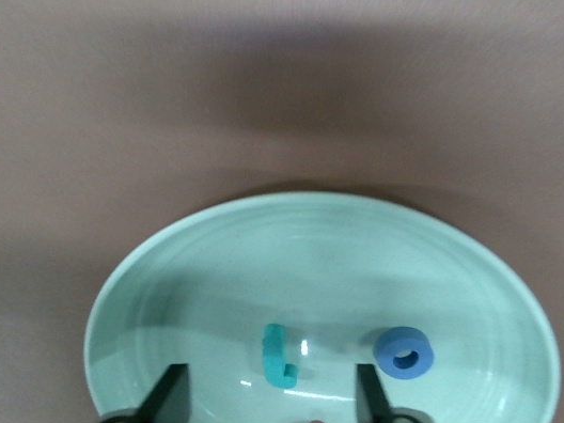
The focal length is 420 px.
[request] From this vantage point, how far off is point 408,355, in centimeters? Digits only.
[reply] 18.2
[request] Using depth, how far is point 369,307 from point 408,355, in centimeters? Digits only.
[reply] 3.3
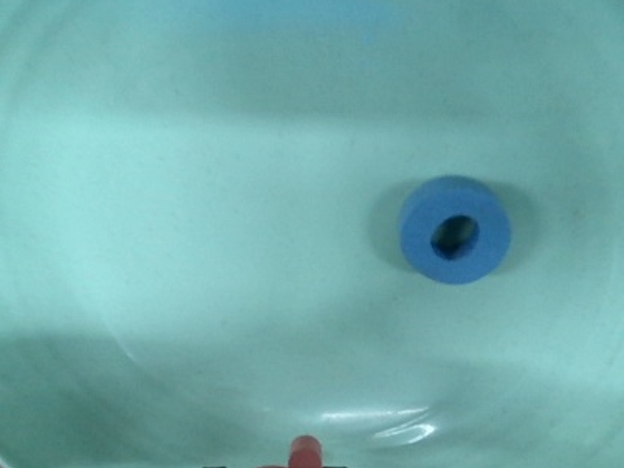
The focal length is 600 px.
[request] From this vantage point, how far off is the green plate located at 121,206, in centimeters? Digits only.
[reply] 14.6
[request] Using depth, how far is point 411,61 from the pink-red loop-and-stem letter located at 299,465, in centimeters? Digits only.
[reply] 9.5
